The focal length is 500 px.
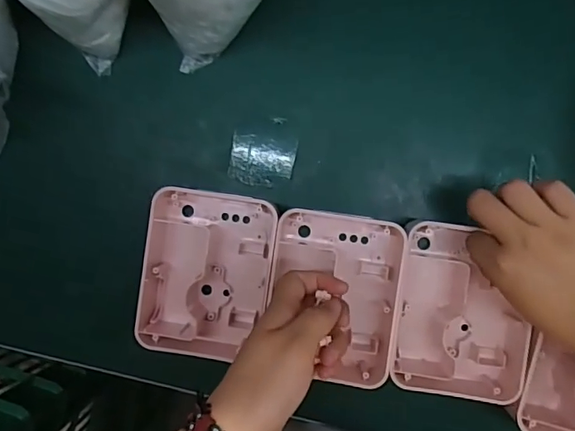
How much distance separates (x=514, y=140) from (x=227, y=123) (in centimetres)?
23.6

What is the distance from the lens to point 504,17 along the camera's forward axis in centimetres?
39.7

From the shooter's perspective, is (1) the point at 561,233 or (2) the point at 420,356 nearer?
(1) the point at 561,233

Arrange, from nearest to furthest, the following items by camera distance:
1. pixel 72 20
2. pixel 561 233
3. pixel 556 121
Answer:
pixel 561 233, pixel 72 20, pixel 556 121

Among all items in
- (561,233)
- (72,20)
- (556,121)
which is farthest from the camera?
(556,121)

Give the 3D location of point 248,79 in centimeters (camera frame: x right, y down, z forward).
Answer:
(-3.3, -11.3, 41.0)

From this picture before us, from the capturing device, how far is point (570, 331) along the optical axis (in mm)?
305

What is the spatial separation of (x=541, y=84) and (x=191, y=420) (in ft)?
1.17

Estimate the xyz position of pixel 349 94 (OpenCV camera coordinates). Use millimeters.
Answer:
(51, -101, 412)

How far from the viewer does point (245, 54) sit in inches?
16.05

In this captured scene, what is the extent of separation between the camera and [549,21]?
1.274 feet

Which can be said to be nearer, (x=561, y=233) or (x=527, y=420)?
(x=561, y=233)

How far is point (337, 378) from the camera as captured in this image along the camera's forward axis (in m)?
0.37

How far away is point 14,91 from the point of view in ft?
1.34

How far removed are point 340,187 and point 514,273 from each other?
154 millimetres

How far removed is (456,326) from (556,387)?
9.3 cm

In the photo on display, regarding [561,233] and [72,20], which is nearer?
[561,233]

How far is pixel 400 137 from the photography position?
1.358 ft

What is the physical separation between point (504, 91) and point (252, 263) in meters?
0.25

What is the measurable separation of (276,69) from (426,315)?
0.24 metres

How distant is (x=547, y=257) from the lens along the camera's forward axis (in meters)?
0.31

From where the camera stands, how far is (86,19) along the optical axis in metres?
0.35

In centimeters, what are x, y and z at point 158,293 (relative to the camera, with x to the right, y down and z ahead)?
(-10.8, 6.5, 41.6)
